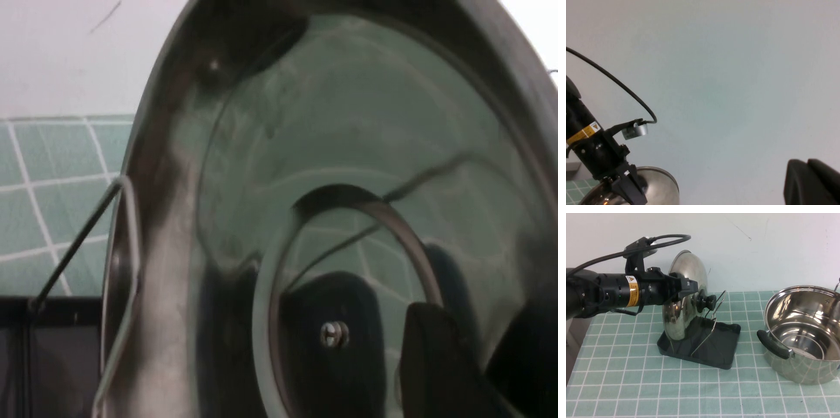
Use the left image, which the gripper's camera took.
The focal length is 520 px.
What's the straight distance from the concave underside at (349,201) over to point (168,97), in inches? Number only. 3.2
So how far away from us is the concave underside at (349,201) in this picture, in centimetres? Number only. 17.6
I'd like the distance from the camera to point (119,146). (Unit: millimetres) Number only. 395
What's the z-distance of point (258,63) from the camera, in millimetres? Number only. 180
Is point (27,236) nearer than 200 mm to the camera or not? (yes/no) No.
